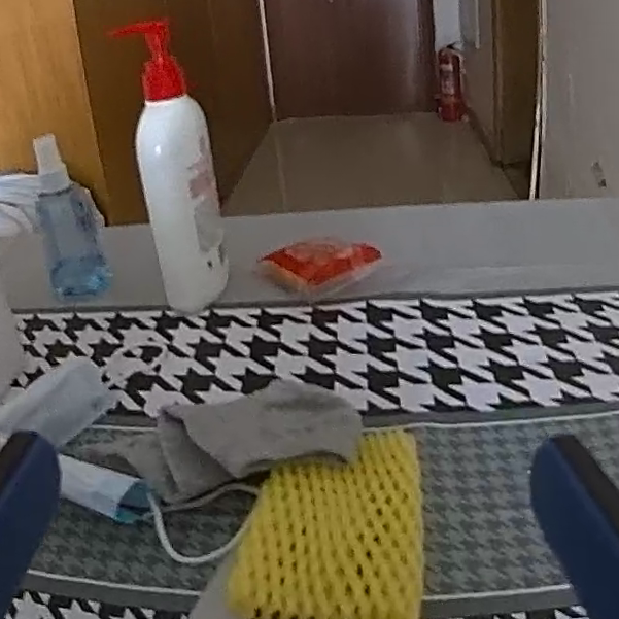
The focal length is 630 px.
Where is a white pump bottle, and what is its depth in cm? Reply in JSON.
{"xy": [180, 203], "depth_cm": 40.7}
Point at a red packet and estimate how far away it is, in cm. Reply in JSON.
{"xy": [319, 265], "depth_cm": 43.8}
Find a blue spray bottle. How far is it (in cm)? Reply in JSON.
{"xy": [67, 234], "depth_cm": 46.0}
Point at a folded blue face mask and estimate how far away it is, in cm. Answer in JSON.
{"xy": [46, 409], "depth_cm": 31.0}
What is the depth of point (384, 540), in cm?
23.0
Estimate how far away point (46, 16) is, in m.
1.351
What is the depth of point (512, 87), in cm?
263.4
